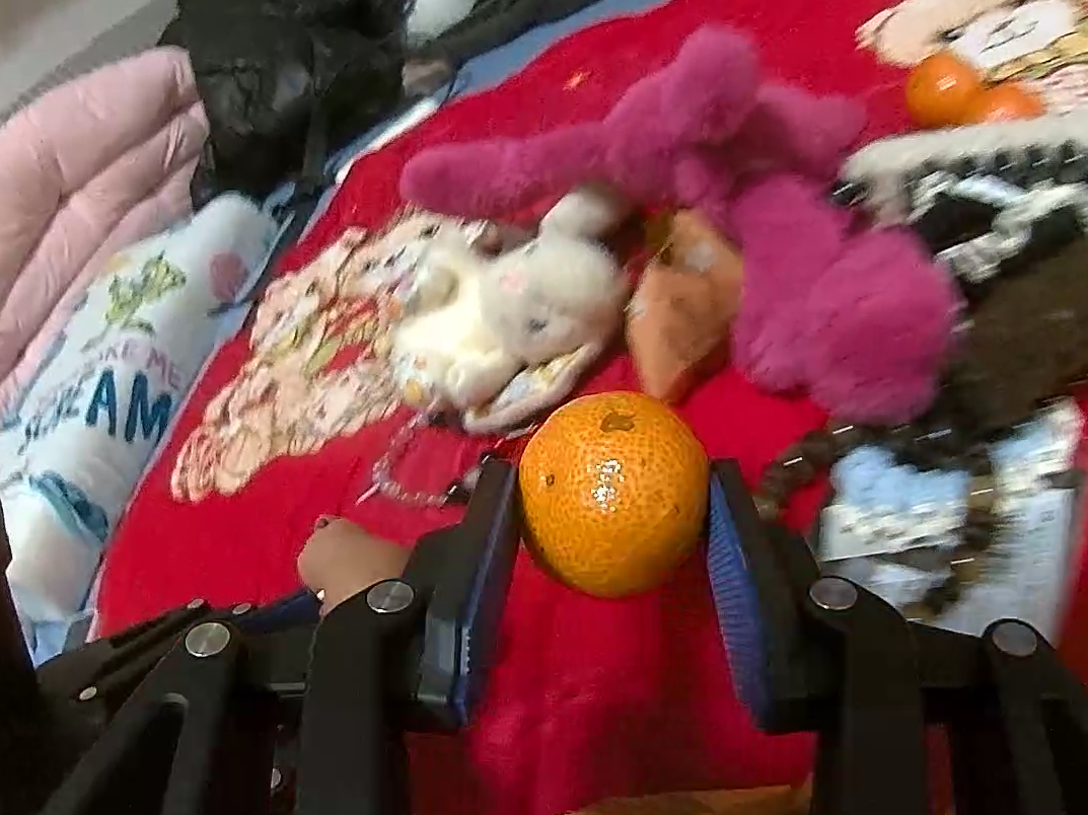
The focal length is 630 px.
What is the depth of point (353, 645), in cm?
6.5
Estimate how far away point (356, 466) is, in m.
0.281
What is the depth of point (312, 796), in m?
0.042
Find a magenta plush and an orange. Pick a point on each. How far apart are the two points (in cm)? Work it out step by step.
Magenta plush: pixel (851, 312), depth ≈ 13.2 cm
Orange: pixel (613, 472), depth ≈ 10.2 cm
Difference across the image ≈ 5.9 cm
Depth difference = 13.2 - 10.2 = 3.0 cm
Total distance = √(difference across the image² + depth difference²) = √(5.9² + 3.0²) = 6.6 cm
